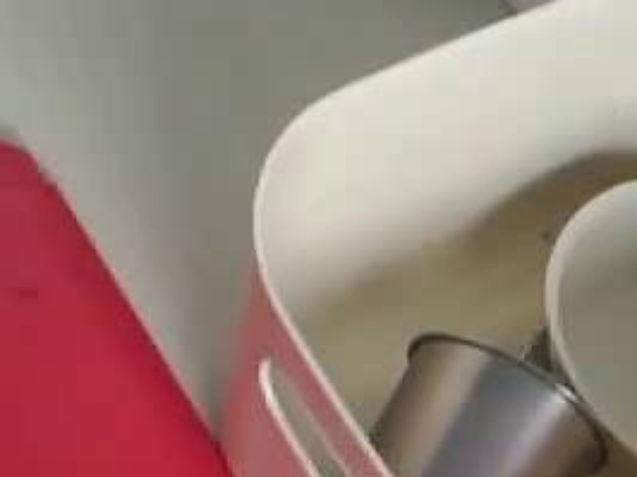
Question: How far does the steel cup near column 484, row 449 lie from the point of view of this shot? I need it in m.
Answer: 0.358 m

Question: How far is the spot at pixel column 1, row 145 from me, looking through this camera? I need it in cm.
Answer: 44.5 cm

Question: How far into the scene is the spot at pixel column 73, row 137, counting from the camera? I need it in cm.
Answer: 45.4 cm

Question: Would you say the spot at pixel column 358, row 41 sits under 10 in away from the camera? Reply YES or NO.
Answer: NO

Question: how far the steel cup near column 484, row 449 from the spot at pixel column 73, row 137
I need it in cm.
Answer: 20.1 cm

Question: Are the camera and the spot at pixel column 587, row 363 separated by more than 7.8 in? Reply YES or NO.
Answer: YES

